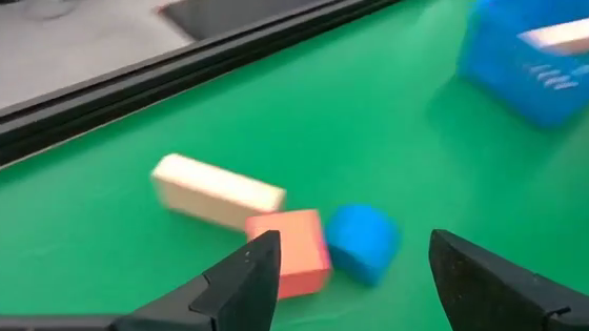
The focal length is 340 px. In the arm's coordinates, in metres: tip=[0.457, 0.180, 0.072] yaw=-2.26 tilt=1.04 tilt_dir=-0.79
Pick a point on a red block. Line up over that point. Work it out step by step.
Red block: at (290, 251)
Where the gripper would land: (319, 322)
Error right in the image ~ -0.018 m
Error up in the image ~ 0.020 m
Image right, in the arm's axes = (cos(yaw), sin(yaw)) = (cos(-2.26), sin(-2.26)) = (-0.636, -0.772)
Image up, in the arm's axes = (-sin(yaw), cos(yaw)) = (0.772, -0.636)
Move = error right * image right + error up * image up = -0.018 * (-0.636, -0.772) + 0.020 * (0.772, -0.636) = (0.027, 0.001) m
New position = tip + move = (0.457, 0.180) + (0.027, 0.001) = (0.484, 0.181) m
Distance to move = sqrt(0.027**2 + 0.001**2) = 0.027 m
Lined up already (within 0.02 m)? 0.027 >= 0.02, so no
